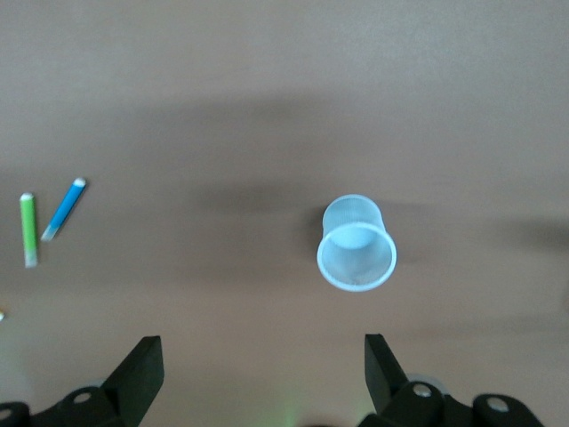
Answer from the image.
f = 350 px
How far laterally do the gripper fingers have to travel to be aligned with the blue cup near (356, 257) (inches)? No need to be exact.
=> 4 inches right, approximately.
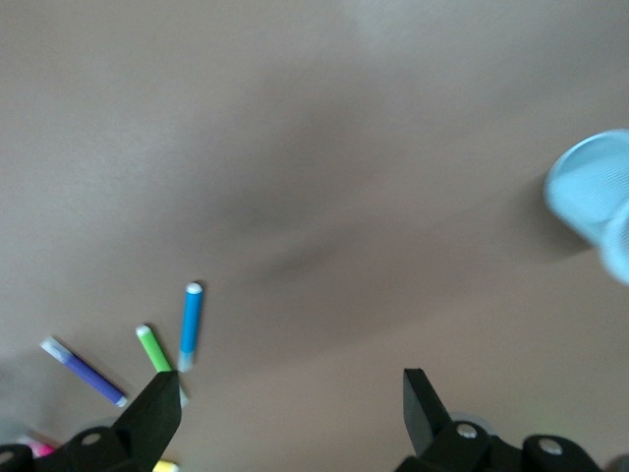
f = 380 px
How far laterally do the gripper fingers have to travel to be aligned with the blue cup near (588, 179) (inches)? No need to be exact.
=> 9 inches right, approximately.
